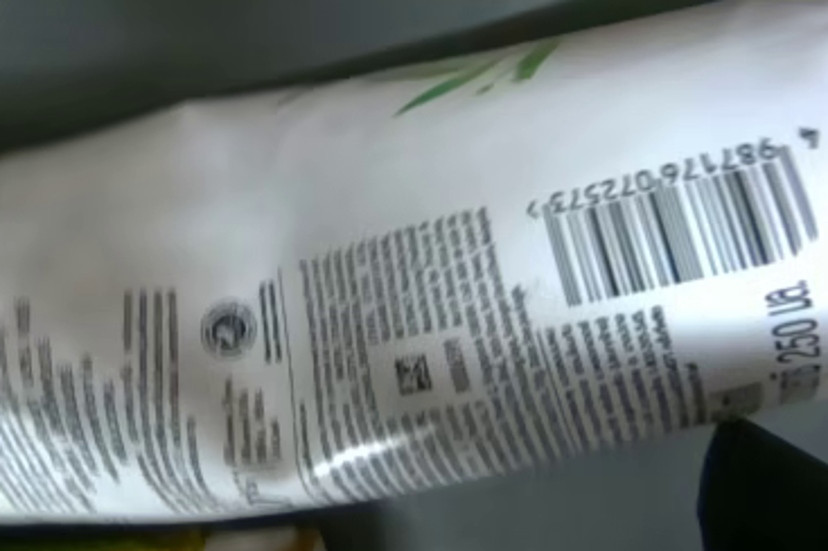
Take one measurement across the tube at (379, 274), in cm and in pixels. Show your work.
True span ≈ 6.1 cm
Edges: (342, 81), (420, 489)
Apparent span = √((420 − 342)² + (489 − 81)²) = 415 px
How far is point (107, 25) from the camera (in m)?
0.13
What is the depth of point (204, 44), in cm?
13.1
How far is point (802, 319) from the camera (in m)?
0.09
